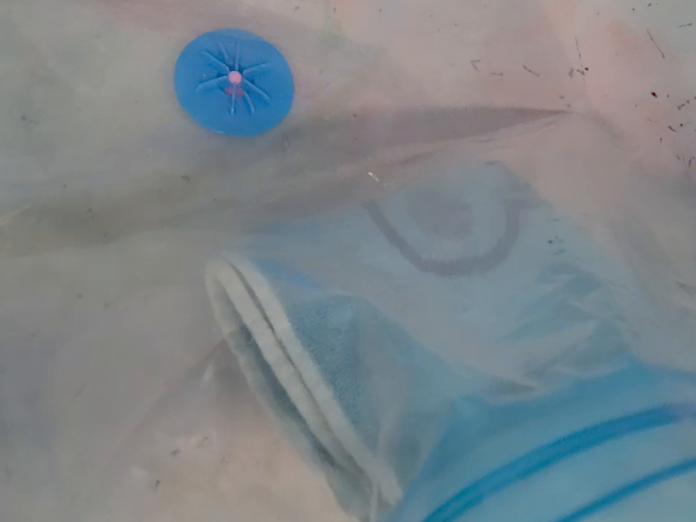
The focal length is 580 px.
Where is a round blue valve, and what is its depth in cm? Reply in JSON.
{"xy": [234, 80], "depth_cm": 27.2}
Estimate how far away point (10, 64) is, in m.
0.256
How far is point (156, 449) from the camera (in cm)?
22.6
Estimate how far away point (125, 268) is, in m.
0.242
